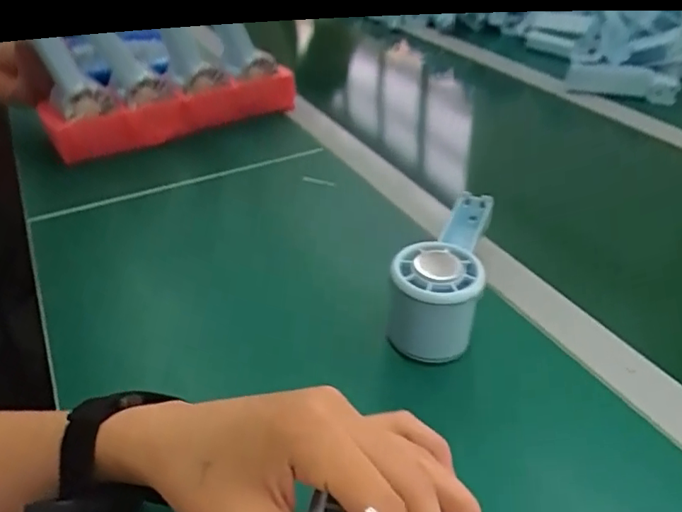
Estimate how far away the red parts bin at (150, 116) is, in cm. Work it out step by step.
Endpoints: (45, 132), (296, 93)
Real size ≈ 29.0 cm
Size in the image = √((296 − 45)² + (132 − 93)²) = 254 px
Focal length ≈ 550 px
Distance = focal length × real size / size in the image = 550 × 29.0 / 254 = 62.8 cm
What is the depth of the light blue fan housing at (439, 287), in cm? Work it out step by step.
Endpoints: (464, 191), (448, 362)
Real size ≈ 12.4 cm
Size in the image = √((464 − 448)² + (362 − 191)²) = 172 px
Distance = focal length × real size / size in the image = 550 × 12.4 / 172 = 39.7 cm
